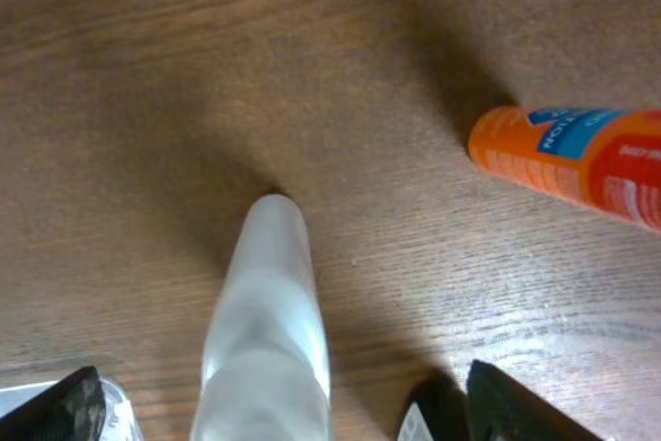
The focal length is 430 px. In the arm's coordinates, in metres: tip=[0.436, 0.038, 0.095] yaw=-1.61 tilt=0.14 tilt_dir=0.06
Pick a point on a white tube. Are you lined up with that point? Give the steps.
White tube: pixel (272, 355)
Going straight down, the gripper lands at: (267, 391)
Error right in the image ≈ 0.002 m
Error up in the image ≈ 0.008 m
Image right, in the arm's axes = (cos(yaw), sin(yaw)) = (cos(-1.61), sin(-1.61)) = (-0.039, -0.999)
Image up, in the arm's axes = (-sin(yaw), cos(yaw)) = (0.999, -0.039)
Move = error right · image right + error up · image up = 0.002 · (-0.039, -0.999) + 0.008 · (0.999, -0.039) = (0.008, -0.002) m
Goal = tip + move = (0.436, 0.038) + (0.008, -0.002) = (0.444, 0.036) m
Distance to move = √(0.008² + (-0.002)²) = 0.008 m
Lined up (within 0.02 m)? 0.008 < 0.02, so yes
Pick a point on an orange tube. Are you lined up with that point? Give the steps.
Orange tube: pixel (594, 150)
Going straight down, the gripper lands at: (267, 391)
Error right in the image ≈ 0.083 m
Error up in the image ≈ 0.051 m
Image right, in the arm's axes = (cos(yaw), sin(yaw)) = (cos(-1.61), sin(-1.61)) = (-0.039, -0.999)
Image up, in the arm's axes = (-sin(yaw), cos(yaw)) = (0.999, -0.039)
Move = error right · image right + error up · image up = 0.083 · (-0.039, -0.999) + 0.051 · (0.999, -0.039) = (0.048, -0.085) m
Goal = tip + move = (0.436, 0.038) + (0.048, -0.085) = (0.484, -0.047) m
Distance to move = √(0.048² + (-0.085)²) = 0.098 m
Lined up (within 0.02 m)? 0.098 ≥ 0.02, so no
